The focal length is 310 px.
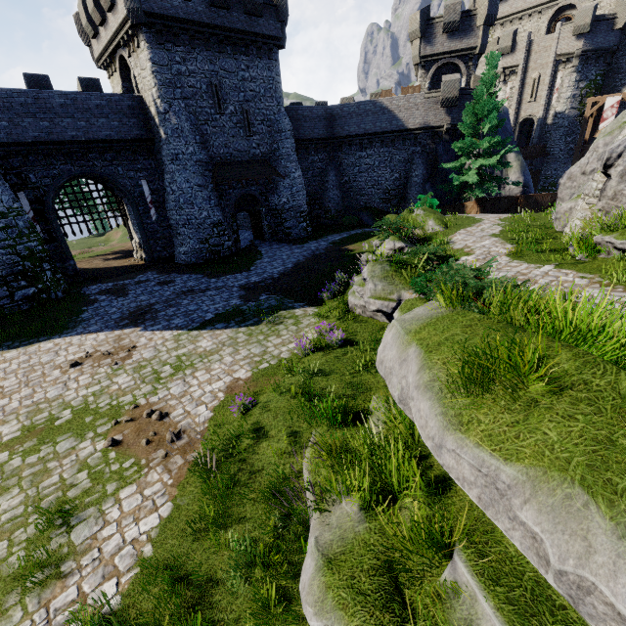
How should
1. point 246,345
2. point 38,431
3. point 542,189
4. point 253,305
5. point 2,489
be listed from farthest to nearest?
point 542,189 → point 253,305 → point 246,345 → point 38,431 → point 2,489

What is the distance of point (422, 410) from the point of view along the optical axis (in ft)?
12.4

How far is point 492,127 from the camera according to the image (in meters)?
22.8

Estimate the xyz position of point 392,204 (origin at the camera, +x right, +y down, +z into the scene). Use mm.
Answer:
(8007, -10856, 31438)

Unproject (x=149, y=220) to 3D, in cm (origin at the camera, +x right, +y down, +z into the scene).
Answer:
(-1256, -709, 2400)

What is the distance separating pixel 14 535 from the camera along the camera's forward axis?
18.9ft

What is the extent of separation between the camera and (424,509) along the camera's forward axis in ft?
13.4

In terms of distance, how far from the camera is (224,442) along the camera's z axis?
7.19m

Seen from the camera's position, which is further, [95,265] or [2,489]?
[95,265]

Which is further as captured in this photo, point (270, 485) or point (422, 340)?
point (270, 485)

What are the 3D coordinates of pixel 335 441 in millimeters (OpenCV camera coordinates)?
(422, 2469, 6008)

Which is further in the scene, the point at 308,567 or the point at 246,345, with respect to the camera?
the point at 246,345

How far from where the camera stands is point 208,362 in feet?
34.1

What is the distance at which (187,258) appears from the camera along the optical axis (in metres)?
23.2

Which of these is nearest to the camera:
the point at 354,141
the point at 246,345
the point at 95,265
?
the point at 246,345

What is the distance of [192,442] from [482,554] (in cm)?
620

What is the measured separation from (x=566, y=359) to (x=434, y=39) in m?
35.9

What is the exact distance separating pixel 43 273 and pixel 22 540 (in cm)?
1724

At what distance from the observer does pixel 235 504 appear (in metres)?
5.91

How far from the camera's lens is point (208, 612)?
4.54 meters

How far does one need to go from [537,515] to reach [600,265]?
940 centimetres

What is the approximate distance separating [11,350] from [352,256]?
17999mm

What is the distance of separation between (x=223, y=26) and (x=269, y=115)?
5.80 meters
